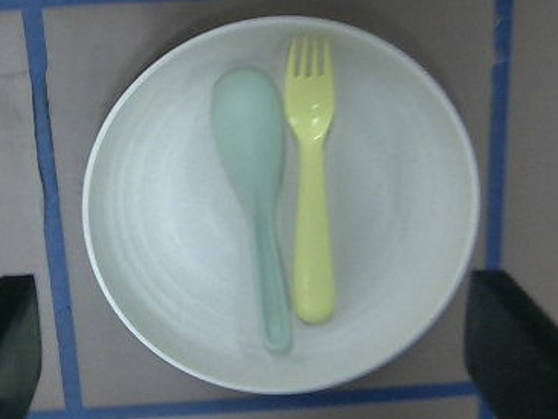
With respect to the fingers, the yellow fork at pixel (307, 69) is located on the right.
The estimated depth of the yellow fork from the camera is 14 in.
Seen from the hand camera, aiming at the yellow fork calls for a shift up.
